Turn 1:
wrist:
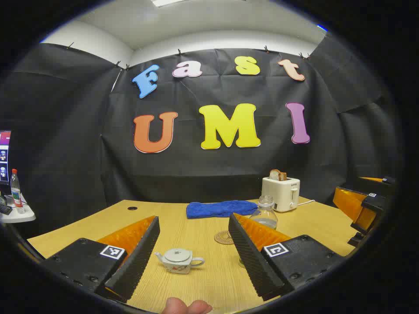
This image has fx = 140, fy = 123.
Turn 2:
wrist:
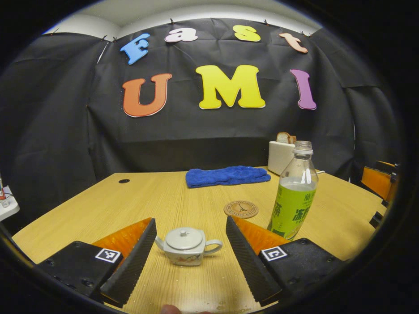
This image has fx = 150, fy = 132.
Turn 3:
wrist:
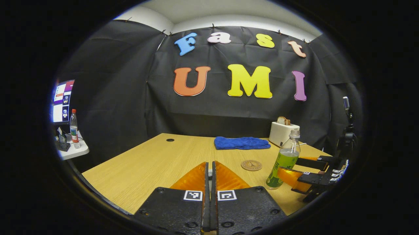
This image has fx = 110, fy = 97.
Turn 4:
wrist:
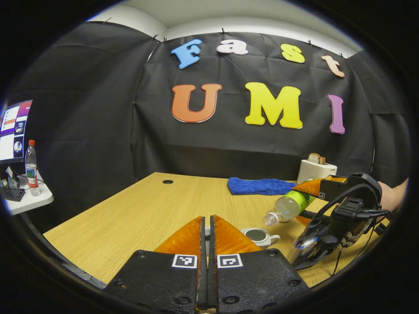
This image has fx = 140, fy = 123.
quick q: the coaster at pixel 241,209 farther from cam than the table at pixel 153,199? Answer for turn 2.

no

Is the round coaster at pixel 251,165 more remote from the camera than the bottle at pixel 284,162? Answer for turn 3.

yes

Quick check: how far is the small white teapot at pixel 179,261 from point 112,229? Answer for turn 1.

33.4cm

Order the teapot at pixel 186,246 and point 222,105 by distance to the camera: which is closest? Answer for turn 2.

the teapot at pixel 186,246

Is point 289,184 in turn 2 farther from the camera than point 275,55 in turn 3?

no

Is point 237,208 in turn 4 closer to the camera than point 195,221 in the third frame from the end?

no

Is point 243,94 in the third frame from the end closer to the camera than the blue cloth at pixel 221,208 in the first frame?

no

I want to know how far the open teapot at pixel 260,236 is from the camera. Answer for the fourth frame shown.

20.3cm

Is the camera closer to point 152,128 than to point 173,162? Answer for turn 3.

no

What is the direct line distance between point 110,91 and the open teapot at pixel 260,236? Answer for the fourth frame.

98.8cm

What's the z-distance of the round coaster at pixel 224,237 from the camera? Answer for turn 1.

35.6cm

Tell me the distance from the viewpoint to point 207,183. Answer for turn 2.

51.5cm

